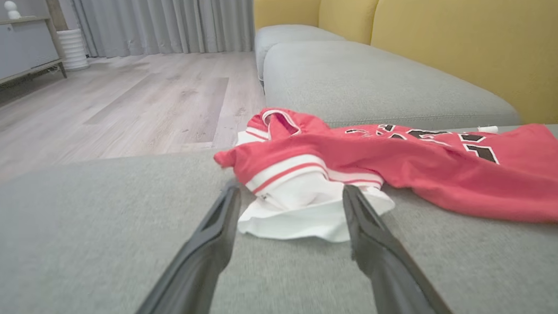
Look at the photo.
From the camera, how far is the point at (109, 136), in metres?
Around 1.276 m.
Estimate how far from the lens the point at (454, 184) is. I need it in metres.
About 0.224 m from the camera.
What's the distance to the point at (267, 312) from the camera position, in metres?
0.147 m or so.
